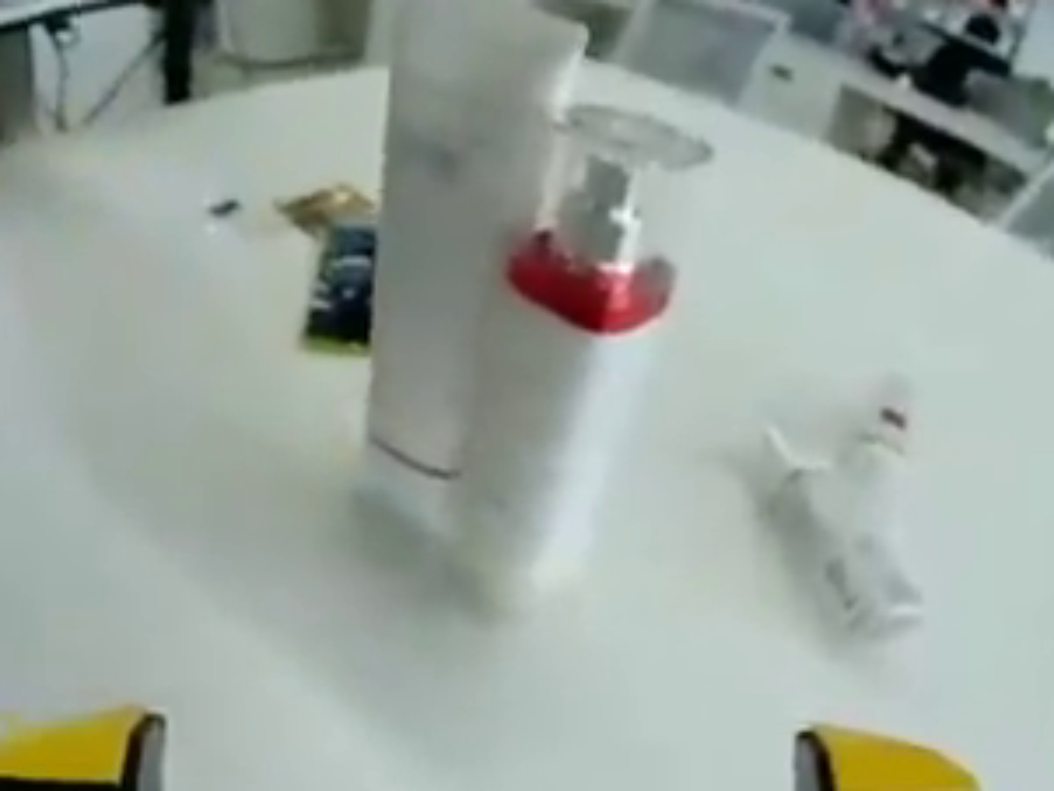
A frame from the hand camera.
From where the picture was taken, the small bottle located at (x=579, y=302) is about 183 mm away.
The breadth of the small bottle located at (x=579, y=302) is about 48 mm.
